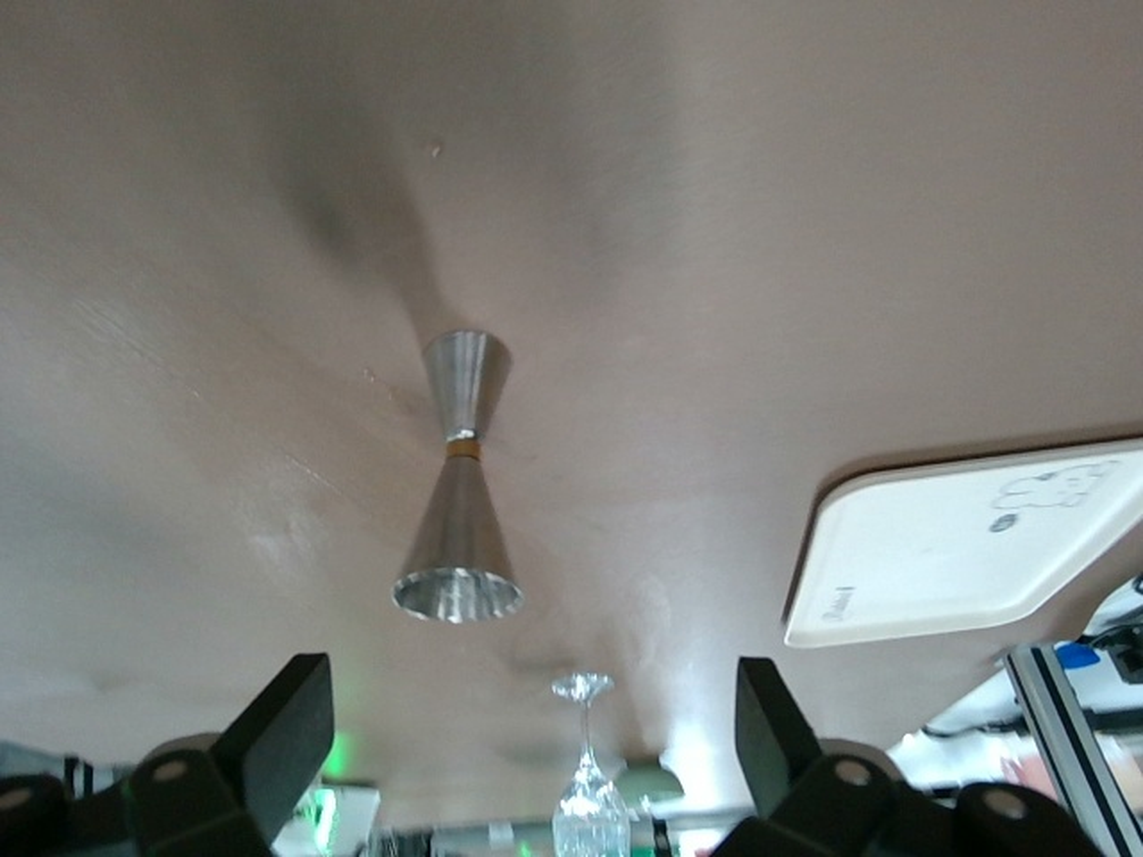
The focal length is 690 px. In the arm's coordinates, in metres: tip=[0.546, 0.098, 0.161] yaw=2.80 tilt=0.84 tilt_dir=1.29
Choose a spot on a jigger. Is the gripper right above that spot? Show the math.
Jigger: at (461, 491)
Spot straight below the gripper: (516, 245)
Gap right in the image ~ -0.029 m
Gap up in the image ~ -0.060 m
Image right, in the arm's axes = (cos(yaw), sin(yaw)) = (cos(2.80), sin(2.80)) = (-0.942, 0.335)
Image up, in the arm's axes = (-sin(yaw), cos(yaw)) = (-0.335, -0.942)
Move = gap right * image right + gap up * image up = -0.029 * (-0.942, 0.335) + (-0.060) * (-0.335, -0.942) = (0.047, 0.047) m
Goal = tip + move = (0.546, 0.098) + (0.047, 0.047) = (0.593, 0.145) m
Length of the move = sqrt(0.047**2 + 0.047**2) = 0.066 m
Lined up (within 0.02 m)? 0.066 >= 0.02, so no
